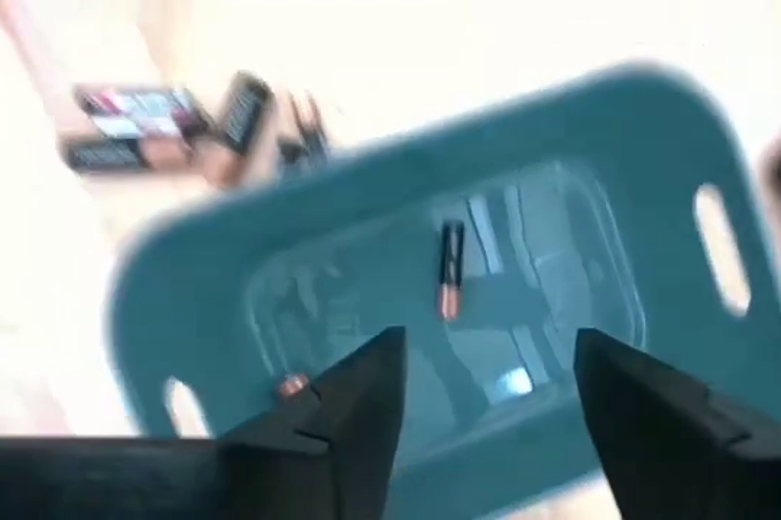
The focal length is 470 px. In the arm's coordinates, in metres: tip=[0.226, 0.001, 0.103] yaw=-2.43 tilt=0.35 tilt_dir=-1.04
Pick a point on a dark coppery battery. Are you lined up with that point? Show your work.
Dark coppery battery: pixel (449, 267)
Where the gripper would land: (458, 298)
Gap right in the image ~ -0.005 m
Gap up in the image ~ 0.015 m
Image right, in the arm's axes = (cos(yaw), sin(yaw)) = (cos(-2.43), sin(-2.43)) = (-0.757, -0.653)
Image up, in the arm's axes = (-sin(yaw), cos(yaw)) = (0.653, -0.757)
Move = gap right * image right + gap up * image up = -0.005 * (-0.757, -0.653) + 0.015 * (0.653, -0.757) = (0.014, -0.008) m
Goal = tip + move = (0.226, 0.001) + (0.014, -0.008) = (0.240, -0.007) m
Distance to move = sqrt(0.014**2 + (-0.008)**2) = 0.016 m
Lined up (within 0.02 m)? 0.016 < 0.02, so yes
